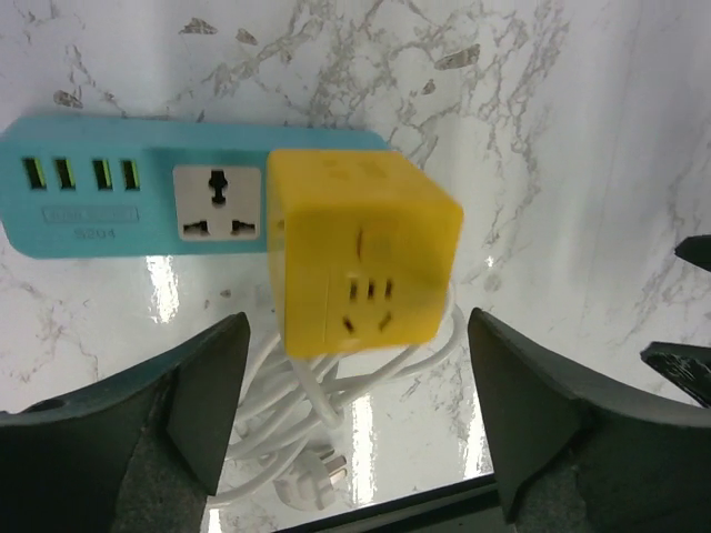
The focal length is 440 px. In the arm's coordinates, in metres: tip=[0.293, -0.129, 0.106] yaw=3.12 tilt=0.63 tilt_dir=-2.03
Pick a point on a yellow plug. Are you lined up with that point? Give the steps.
Yellow plug: at (363, 230)
Spot straight below the gripper: (357, 322)
Error right in the image ≈ 0.000 m
Error up in the image ≈ 0.034 m
Image right, in the arm's axes = (cos(yaw), sin(yaw)) = (cos(3.12), sin(3.12)) = (-1.000, 0.022)
Image up, in the arm's axes = (-sin(yaw), cos(yaw)) = (-0.022, -1.000)
Move = error right * image right + error up * image up = 0.000 * (-1.000, 0.022) + 0.034 * (-0.022, -1.000) = (-0.001, -0.034) m
New position = tip + move = (0.293, -0.129) + (-0.001, -0.034) = (0.292, -0.163) m
Distance to move = sqrt((-0.001)^2 + (-0.034)^2) = 0.034 m
Lined up (within 0.02 m)? 0.034 >= 0.02, so no
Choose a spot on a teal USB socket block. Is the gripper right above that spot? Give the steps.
Teal USB socket block: at (94, 188)
Spot straight below the gripper: (357, 322)
Error right in the image ≈ -0.086 m
Error up in the image ≈ 0.043 m
Image right, in the arm's axes = (cos(yaw), sin(yaw)) = (cos(3.12), sin(3.12)) = (-1.000, 0.022)
Image up, in the arm's axes = (-sin(yaw), cos(yaw)) = (-0.022, -1.000)
Move = error right * image right + error up * image up = -0.086 * (-1.000, 0.022) + 0.043 * (-0.022, -1.000) = (0.085, -0.045) m
New position = tip + move = (0.293, -0.129) + (0.085, -0.045) = (0.378, -0.174) m
Distance to move = sqrt(0.085^2 + (-0.045)^2) = 0.096 m
Lined up (within 0.02 m)? 0.096 >= 0.02, so no
